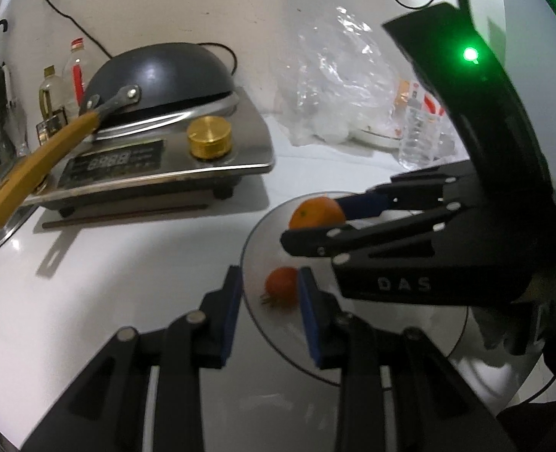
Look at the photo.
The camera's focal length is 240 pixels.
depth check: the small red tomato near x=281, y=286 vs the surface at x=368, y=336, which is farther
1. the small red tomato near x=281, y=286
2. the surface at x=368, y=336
1. the small red tomato near x=281, y=286
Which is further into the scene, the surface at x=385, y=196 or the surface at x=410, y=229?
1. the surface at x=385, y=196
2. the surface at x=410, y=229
1. the surface at x=385, y=196
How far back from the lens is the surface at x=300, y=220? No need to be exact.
6 in
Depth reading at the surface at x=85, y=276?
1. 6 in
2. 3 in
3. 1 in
1. 6 in
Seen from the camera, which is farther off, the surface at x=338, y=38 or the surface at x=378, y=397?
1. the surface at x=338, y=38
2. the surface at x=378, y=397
1. the surface at x=338, y=38
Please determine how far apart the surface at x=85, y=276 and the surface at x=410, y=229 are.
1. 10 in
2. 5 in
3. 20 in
1. 10 in
